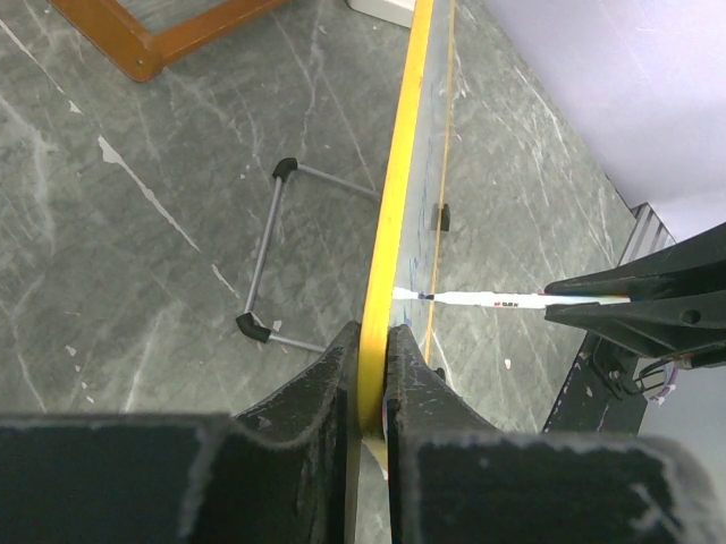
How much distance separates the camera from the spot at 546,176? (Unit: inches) roughly 25.2 inches
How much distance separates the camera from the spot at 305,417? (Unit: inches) roughly 3.1 inches
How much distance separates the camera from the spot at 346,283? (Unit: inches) roughly 16.1 inches
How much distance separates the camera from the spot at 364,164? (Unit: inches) roughly 18.3 inches
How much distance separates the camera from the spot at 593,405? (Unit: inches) roughly 20.8 inches
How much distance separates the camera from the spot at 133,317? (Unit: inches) roughly 12.4 inches
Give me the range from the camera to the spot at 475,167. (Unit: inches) roughly 22.1 inches
